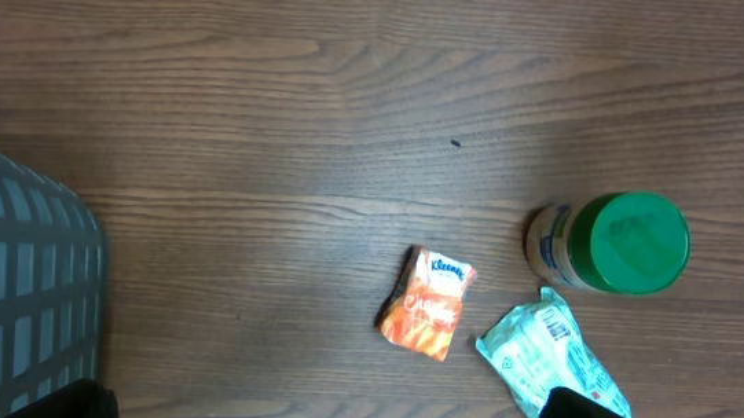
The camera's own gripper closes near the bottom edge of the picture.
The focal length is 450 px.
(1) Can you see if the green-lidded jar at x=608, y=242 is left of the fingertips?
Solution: no
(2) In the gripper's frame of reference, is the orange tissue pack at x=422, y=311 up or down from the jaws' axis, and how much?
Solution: The gripper should go 11.2 centimetres down.
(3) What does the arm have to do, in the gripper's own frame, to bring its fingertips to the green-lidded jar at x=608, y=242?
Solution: It's 17.7 centimetres right, 4.6 centimetres down and 17.9 centimetres forward.
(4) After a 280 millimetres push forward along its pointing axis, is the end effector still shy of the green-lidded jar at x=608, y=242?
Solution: no
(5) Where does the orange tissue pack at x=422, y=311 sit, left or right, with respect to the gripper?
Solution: Right, I think.
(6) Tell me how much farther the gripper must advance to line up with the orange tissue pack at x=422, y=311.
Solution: 20.2 centimetres more.
